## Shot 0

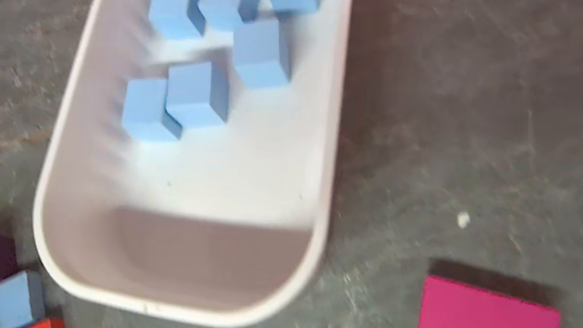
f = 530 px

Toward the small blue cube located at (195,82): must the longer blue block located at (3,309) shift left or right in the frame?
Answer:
Right.
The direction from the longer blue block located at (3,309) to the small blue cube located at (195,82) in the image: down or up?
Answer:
Up.
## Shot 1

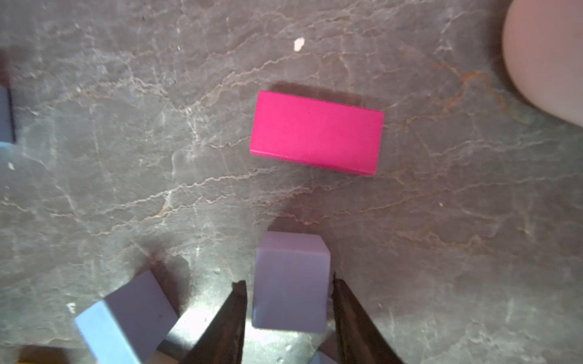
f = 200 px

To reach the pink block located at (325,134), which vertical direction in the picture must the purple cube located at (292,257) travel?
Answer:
Up.
